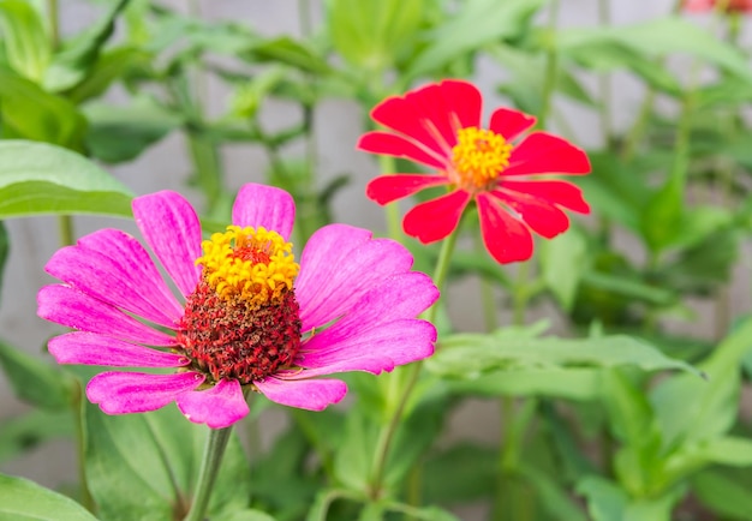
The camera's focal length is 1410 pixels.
Q: Estimate, in the real 3D scene, the distance from the broad green leaf seen at (544, 353) to point (697, 432). A rough figure will do.
A: From the broad green leaf seen at (544, 353) to point (697, 432) it is 92 mm.
Q: From where this photo was taken, how far away is the pink petal seen at (108, 352)? A rough figure will do.
A: The distance from the camera to the pink petal seen at (108, 352) comes out to 246 mm.
Q: Can you tell if the zinnia flower seen at (233, 307) is more than 110 mm away from the camera? Reply YES or NO.
A: YES
Q: What depth would a depth sensor at the camera report for point (105, 147)? A rough figure will do.
A: The distance from the camera to point (105, 147) is 403 mm.
Q: Distance of the broad green leaf seen at (544, 353) from the lens? A rough figure will do.
A: From the lens, the broad green leaf seen at (544, 353) is about 307 mm away.
